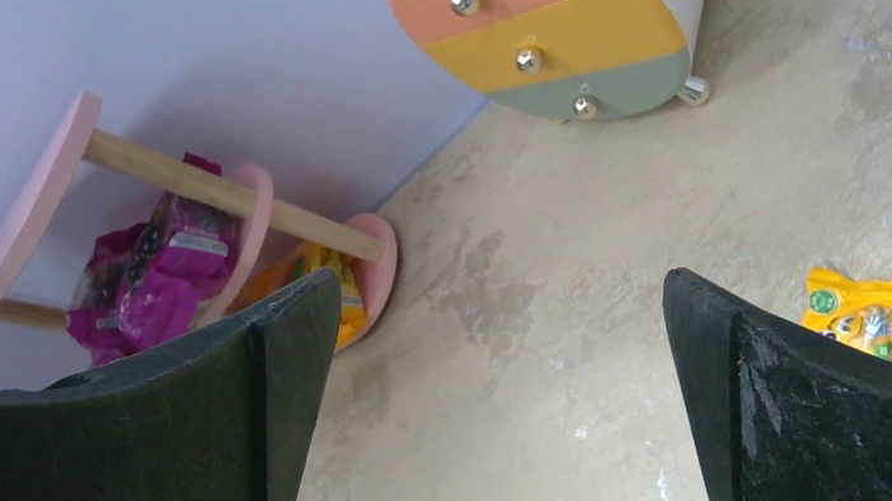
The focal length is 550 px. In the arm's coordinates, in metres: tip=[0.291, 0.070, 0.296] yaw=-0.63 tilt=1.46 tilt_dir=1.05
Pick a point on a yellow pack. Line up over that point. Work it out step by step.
Yellow pack: pixel (861, 310)
Spot straight below the gripper: (822, 420)
Error right in the picture ≈ 0.041 m
Error up in the picture ≈ 0.056 m
Picture right, in the arm's axes = (cos(yaw), sin(yaw)) = (cos(-0.63), sin(-0.63)) = (0.808, -0.589)
Picture up, in the arm's axes = (-sin(yaw), cos(yaw)) = (0.589, 0.808)
Move = error right × picture right + error up × picture up = 0.041 × (0.808, -0.589) + 0.056 × (0.589, 0.808) = (0.066, 0.021) m
Target = tip + move = (0.291, 0.070) + (0.066, 0.021) = (0.357, 0.091) m
Distance to move = √(0.066² + 0.021²) = 0.069 m
Lined up already (within 0.02 m)? 0.069 ≥ 0.02, so no
